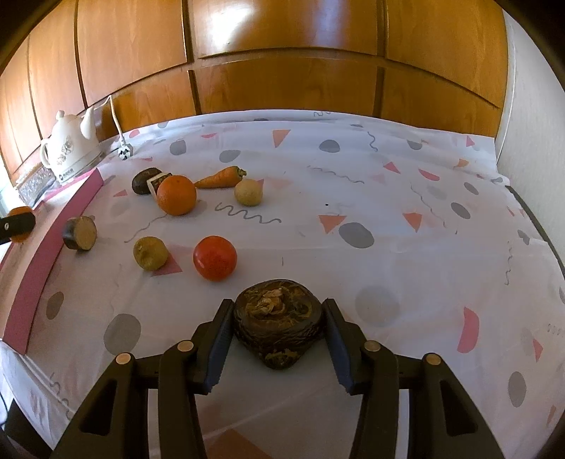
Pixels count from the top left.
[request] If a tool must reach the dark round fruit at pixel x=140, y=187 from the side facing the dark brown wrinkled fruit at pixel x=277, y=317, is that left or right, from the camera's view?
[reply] right
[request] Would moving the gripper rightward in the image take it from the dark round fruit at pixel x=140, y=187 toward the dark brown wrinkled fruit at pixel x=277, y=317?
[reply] yes
